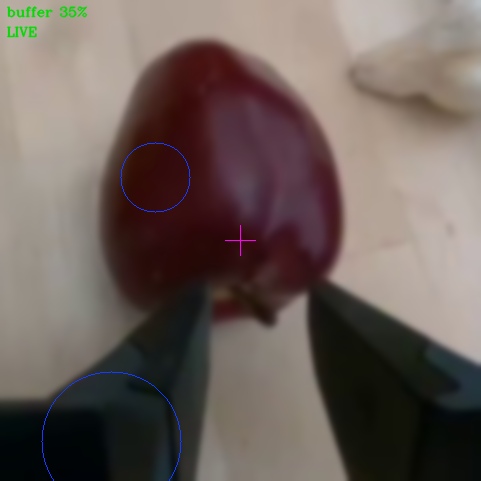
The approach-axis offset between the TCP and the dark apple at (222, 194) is 1.2 centimetres.
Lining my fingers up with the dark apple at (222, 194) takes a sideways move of 0.9 centimetres left.
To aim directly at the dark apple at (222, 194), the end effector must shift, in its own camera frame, up.
